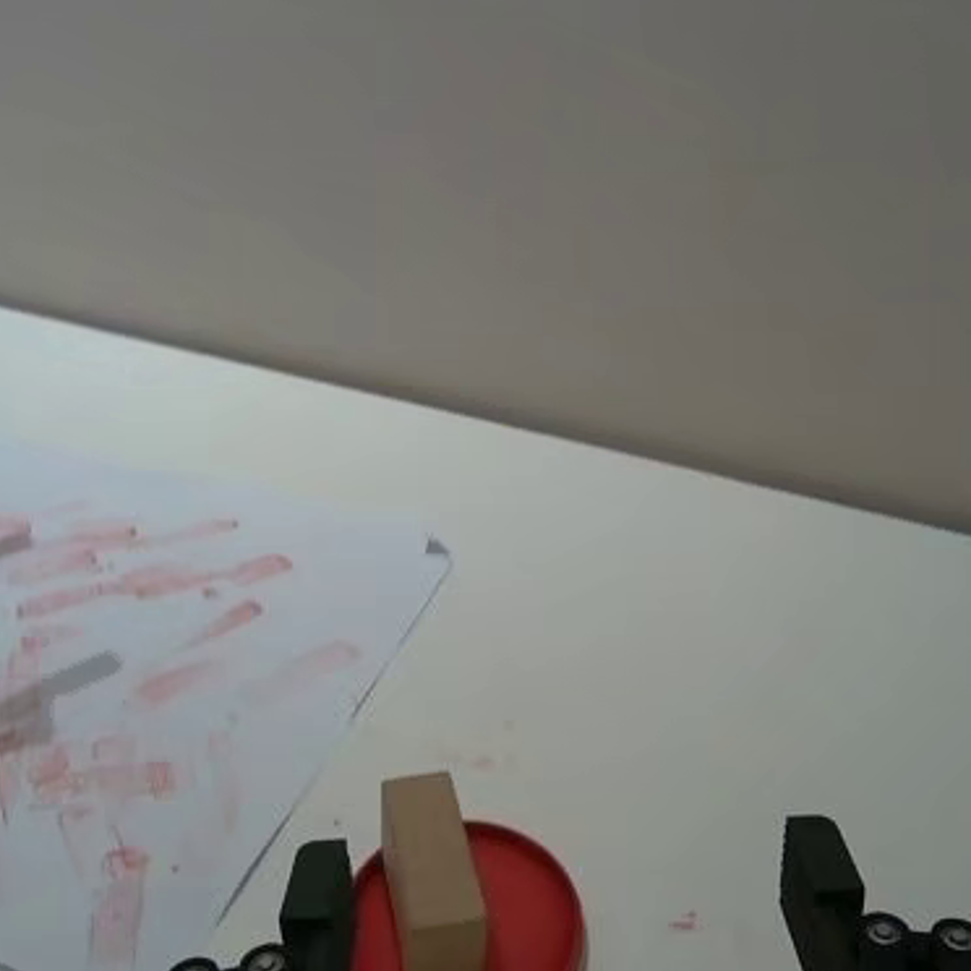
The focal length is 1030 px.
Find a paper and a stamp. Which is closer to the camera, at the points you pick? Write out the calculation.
Paper: pixel (24, 674), depth ≈ 34.2 cm
Stamp: pixel (429, 878), depth ≈ 23.9 cm
Depths: 23.9 < 34.2
Closer to the camera: stamp
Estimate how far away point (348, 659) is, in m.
0.353
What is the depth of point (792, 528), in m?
0.417
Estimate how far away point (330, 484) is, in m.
0.432
